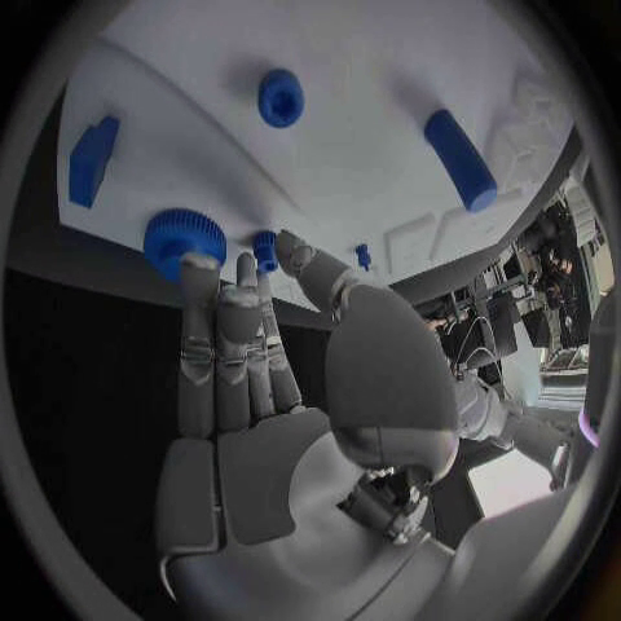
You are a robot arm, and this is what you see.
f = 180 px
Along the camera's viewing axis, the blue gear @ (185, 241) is 9 cm out.
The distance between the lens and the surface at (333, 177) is 9 cm.
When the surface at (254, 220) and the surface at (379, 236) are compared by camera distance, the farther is the surface at (379, 236).
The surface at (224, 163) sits 7 cm from the camera.
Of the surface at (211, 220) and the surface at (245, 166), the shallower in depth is the surface at (245, 166).
